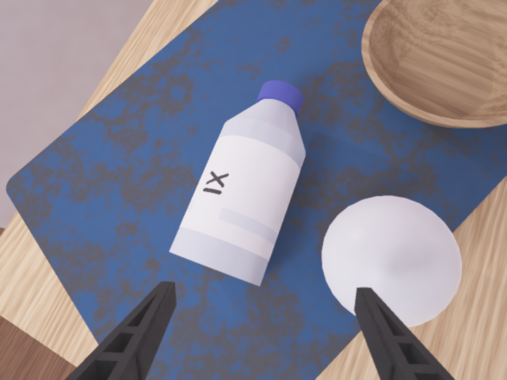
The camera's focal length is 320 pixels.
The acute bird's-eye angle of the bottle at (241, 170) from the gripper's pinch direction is 71 degrees.
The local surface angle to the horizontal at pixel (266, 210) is 50 degrees.
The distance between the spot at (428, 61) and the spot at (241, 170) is 0.172 m.
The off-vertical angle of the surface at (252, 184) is 67 degrees.
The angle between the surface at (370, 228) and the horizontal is 25 degrees.
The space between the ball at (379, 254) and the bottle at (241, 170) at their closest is 0.027 m.
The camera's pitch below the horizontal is 68 degrees.
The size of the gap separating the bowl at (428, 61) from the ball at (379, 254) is 0.051 m.
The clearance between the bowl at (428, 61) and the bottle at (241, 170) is 0.042 m.
